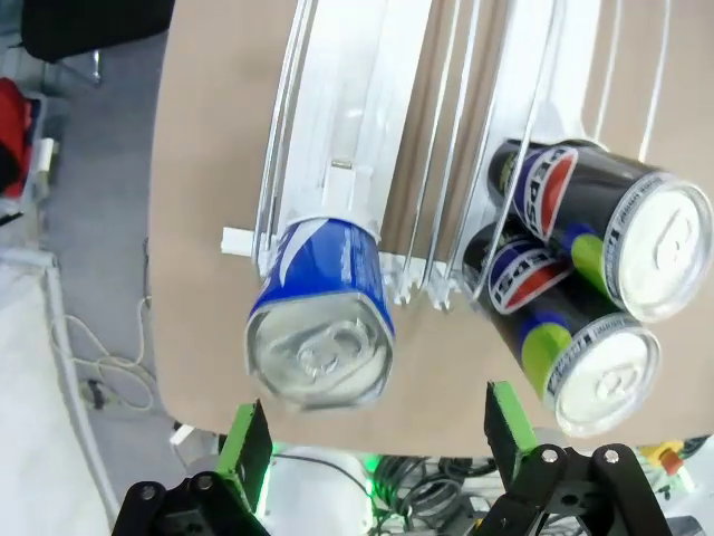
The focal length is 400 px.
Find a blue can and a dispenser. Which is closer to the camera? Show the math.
Blue can: at (321, 314), depth: about 12.5 cm
Dispenser: at (357, 112), depth: about 22.4 cm
Compare the depths: 12.5 < 22.4
Answer: blue can
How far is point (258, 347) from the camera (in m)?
0.130
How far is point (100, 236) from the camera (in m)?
1.157
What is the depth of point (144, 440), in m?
1.526
